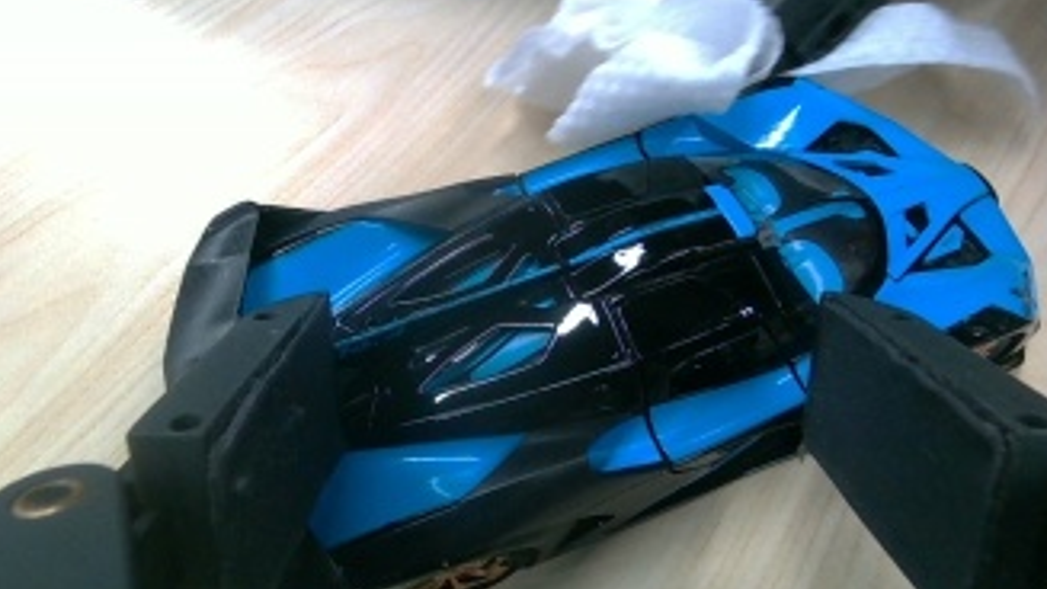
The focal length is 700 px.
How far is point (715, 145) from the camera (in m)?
0.122
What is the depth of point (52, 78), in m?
0.188
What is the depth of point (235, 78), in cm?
18.4
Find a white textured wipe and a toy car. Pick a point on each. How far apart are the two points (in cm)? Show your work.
White textured wipe: pixel (657, 40), depth: about 13.2 cm
Toy car: pixel (574, 302), depth: about 10.1 cm
Offset in the image plane: about 5.3 cm
Depth offset = 13.2 - 10.1 = 3.1 cm
Total distance = sqrt(offset in the image plane^2 + depth offset^2) = sqrt(5.3^2 + 3.1^2) = 6.1 cm
